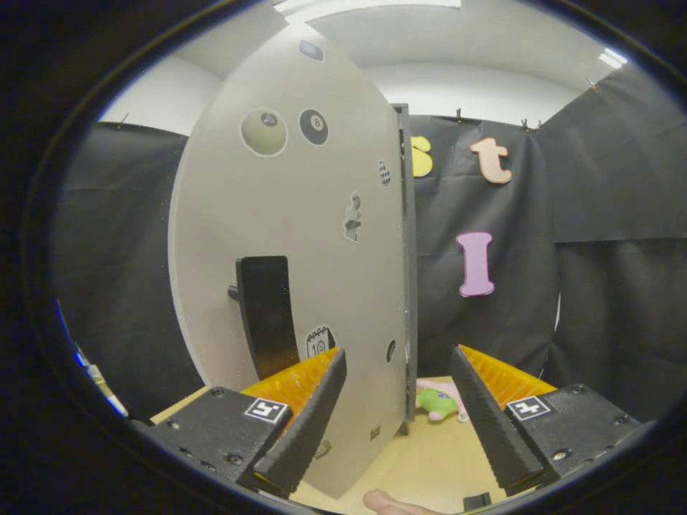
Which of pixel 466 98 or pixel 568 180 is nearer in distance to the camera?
pixel 568 180

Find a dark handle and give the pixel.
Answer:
[265,315]

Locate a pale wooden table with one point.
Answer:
[427,457]

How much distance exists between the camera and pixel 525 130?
72.3 cm

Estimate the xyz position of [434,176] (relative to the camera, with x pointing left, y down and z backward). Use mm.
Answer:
(-390, -425, -918)

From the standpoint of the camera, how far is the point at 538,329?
73.0cm

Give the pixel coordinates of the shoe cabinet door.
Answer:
[284, 235]

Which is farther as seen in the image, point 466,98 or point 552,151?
point 466,98

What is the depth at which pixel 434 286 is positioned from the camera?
0.923 meters

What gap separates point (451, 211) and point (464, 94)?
89.6cm

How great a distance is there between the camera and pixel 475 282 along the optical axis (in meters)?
0.859

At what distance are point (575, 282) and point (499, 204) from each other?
542mm

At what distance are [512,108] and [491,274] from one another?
1128mm

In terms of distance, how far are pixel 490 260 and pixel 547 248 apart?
300mm

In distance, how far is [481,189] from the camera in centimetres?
84.3

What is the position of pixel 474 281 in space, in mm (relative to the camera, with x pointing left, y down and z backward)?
(-551, 118, -860)

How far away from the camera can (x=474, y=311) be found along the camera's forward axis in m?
0.860

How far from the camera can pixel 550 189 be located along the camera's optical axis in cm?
69.7

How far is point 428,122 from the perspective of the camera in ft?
2.995
